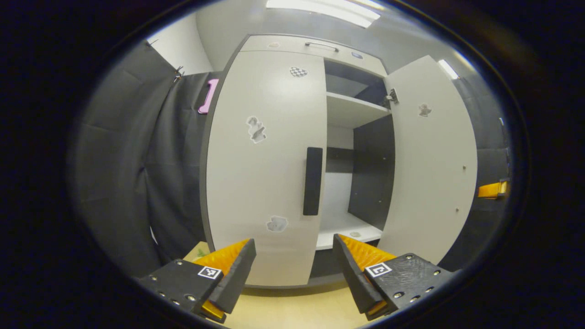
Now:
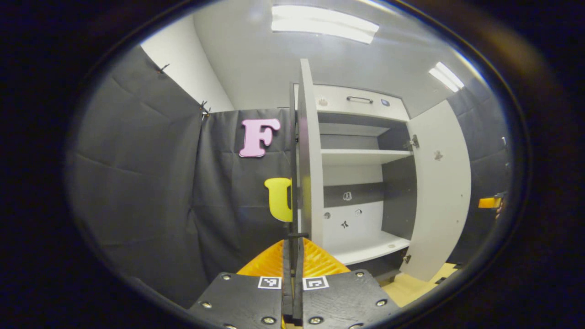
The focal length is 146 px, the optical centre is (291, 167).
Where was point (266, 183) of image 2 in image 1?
hidden
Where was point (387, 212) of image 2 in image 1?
[355, 188]
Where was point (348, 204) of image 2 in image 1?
hidden
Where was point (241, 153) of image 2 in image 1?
[200, 110]
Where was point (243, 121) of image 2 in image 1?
[210, 81]
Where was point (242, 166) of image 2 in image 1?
[198, 122]
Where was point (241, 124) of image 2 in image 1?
[207, 84]
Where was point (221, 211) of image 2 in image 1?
[172, 170]
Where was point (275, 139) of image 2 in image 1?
hidden
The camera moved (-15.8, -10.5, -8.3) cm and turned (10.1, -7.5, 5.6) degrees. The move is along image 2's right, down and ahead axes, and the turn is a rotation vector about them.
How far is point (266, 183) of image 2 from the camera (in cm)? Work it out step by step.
In image 1: hidden, so can't triangulate
Depth ≈ 84.2 cm
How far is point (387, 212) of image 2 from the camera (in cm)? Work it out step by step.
In image 1: (355, 188)
Lens distortion: too large to triangulate
Depth ≈ 65.2 cm
